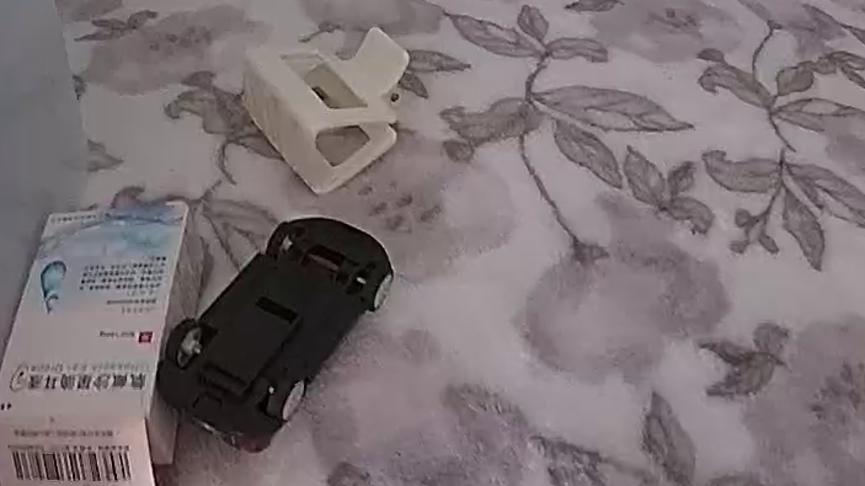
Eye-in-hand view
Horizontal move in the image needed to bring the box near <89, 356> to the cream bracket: right.
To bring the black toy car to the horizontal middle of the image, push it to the right.
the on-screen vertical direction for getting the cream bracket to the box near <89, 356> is down
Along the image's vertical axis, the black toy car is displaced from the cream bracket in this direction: down.
